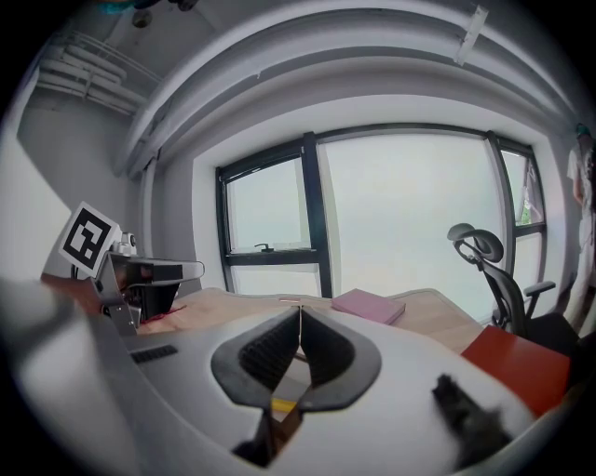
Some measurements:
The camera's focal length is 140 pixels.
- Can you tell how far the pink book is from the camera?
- 0.433 meters
